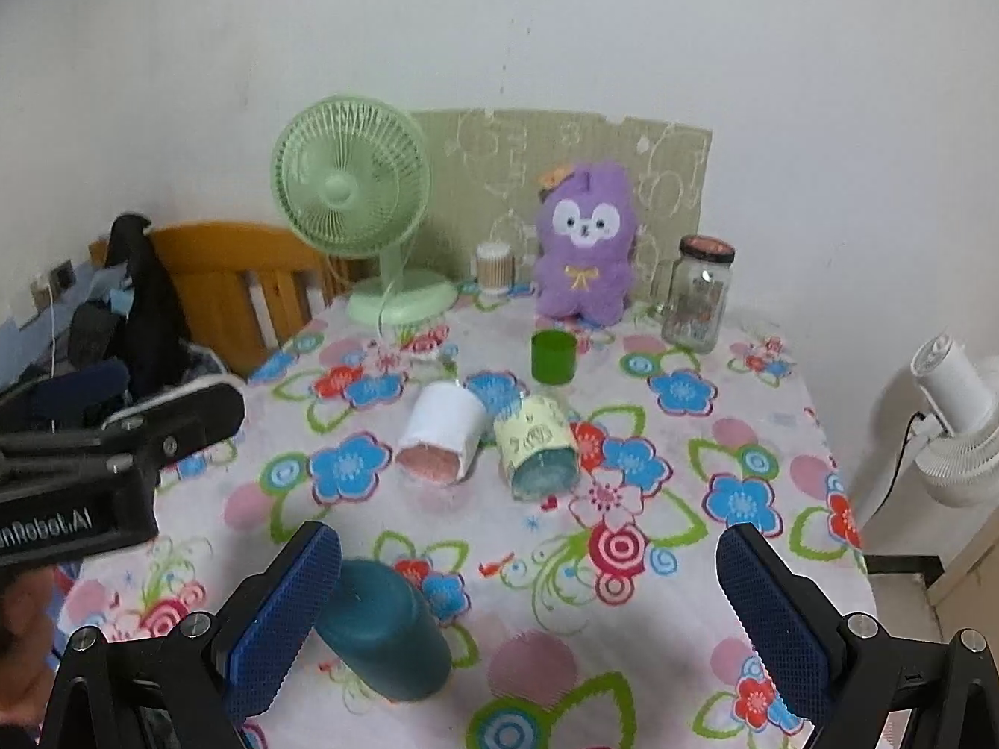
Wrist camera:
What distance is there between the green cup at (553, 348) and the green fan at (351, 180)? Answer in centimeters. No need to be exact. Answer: 31 cm
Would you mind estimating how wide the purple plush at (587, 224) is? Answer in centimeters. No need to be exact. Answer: 13 cm
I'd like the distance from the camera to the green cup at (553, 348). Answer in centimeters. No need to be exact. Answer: 53 cm
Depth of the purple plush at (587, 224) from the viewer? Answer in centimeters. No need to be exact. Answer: 59 cm
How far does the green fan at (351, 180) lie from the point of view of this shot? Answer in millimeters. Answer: 466 mm
